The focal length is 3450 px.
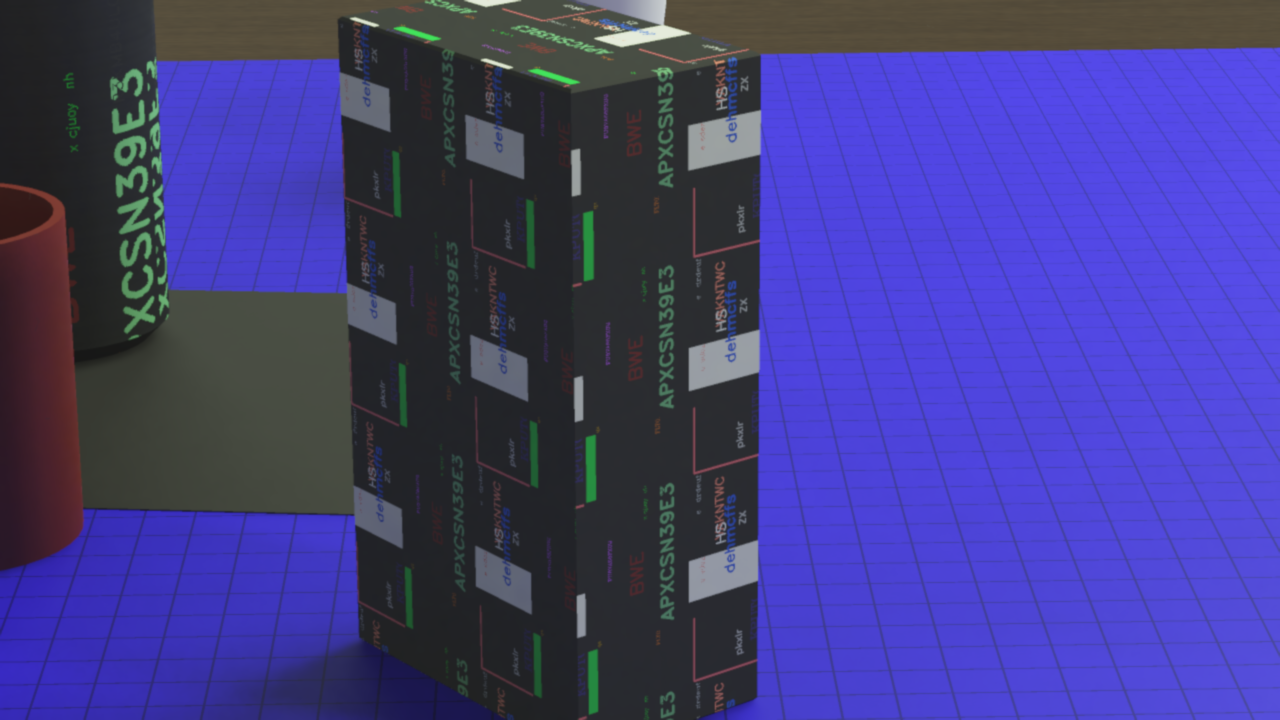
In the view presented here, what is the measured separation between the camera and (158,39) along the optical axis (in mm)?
4967

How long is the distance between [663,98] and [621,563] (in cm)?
11.4

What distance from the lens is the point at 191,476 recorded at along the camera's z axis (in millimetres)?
1023

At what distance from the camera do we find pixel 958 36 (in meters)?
4.958

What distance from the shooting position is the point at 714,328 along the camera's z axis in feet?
2.723

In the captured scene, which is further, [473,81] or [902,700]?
[902,700]

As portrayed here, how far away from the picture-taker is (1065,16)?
199.72 inches

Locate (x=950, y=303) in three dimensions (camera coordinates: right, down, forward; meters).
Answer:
(0.106, -0.019, 1.178)

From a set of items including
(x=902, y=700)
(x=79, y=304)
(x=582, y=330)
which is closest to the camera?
(x=582, y=330)

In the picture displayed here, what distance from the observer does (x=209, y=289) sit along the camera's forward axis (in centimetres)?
119.8

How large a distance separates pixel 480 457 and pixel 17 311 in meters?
0.163

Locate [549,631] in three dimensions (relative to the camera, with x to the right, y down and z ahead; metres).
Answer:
(-0.022, 0.066, 0.837)

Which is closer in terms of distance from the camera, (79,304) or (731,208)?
(731,208)

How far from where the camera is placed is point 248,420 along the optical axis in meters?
1.069

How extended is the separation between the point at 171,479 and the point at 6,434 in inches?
3.38

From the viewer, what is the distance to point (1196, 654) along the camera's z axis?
0.897 metres

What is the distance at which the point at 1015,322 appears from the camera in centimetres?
115.8

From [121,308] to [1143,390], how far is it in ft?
1.082

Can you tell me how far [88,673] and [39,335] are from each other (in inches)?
4.17

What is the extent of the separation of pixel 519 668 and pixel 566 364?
3.44 inches

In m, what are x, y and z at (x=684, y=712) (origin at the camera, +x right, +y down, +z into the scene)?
(0.011, 0.087, 0.856)

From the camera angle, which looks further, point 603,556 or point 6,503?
point 6,503

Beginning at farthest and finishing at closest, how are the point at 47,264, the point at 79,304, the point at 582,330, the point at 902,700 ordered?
the point at 79,304 → the point at 47,264 → the point at 902,700 → the point at 582,330
